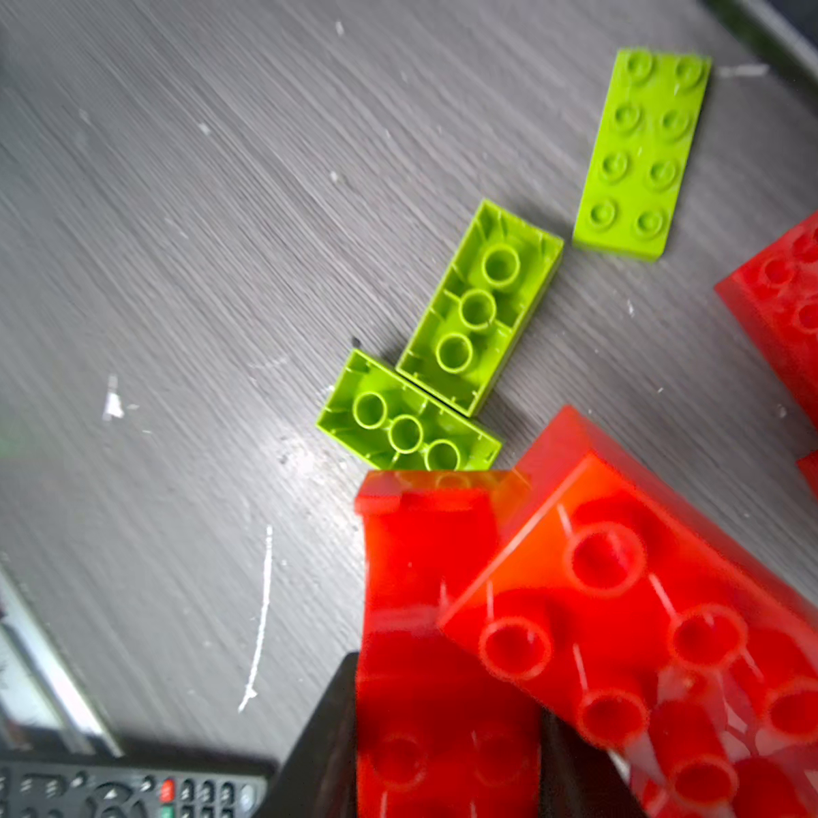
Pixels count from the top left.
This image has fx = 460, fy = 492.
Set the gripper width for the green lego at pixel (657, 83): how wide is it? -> Looks like 3.1 centimeters.
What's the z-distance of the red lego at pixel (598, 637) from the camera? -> The depth is 6.0 centimeters.
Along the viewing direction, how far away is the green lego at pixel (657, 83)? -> That's 15.8 centimeters.
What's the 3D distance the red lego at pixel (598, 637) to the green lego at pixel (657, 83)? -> About 17.4 centimeters, straight-line.
